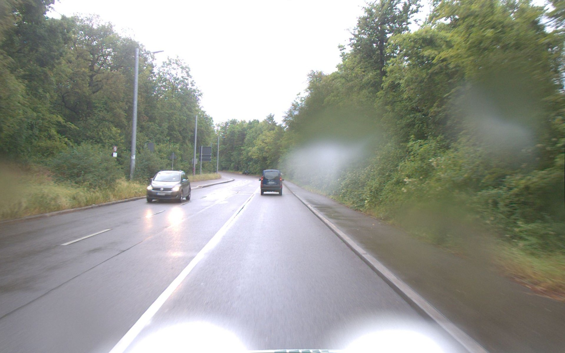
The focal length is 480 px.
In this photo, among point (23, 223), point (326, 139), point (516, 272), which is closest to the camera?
point (516, 272)

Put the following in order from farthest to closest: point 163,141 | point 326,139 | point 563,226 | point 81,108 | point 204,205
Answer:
point 163,141 > point 81,108 > point 326,139 > point 204,205 > point 563,226

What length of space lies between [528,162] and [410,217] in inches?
137

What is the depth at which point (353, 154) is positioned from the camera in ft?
83.7

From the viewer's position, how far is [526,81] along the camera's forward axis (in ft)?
31.3

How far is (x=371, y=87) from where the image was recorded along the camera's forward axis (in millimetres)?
21233

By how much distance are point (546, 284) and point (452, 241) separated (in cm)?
366

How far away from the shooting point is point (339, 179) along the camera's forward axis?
2663cm

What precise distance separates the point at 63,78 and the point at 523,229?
45794 millimetres

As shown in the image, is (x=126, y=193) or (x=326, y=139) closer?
(x=126, y=193)

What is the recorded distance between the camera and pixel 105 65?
50844 millimetres

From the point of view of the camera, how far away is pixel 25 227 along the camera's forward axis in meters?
12.4

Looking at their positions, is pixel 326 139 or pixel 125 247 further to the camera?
pixel 326 139

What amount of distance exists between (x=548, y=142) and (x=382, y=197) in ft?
24.5

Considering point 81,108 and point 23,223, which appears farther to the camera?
point 81,108

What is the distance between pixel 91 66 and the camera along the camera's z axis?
53.1 m

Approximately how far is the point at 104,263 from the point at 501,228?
23.1 ft

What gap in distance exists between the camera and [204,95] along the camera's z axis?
72.4 metres

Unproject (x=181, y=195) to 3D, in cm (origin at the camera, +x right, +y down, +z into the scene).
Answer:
(-546, 108, 2449)

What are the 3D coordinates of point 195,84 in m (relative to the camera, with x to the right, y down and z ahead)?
(-14.40, -13.44, 74.97)

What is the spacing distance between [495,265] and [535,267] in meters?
0.83

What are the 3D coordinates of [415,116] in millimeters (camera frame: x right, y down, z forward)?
(4609, -1962, 17019)

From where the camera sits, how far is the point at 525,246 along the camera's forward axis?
25.2ft
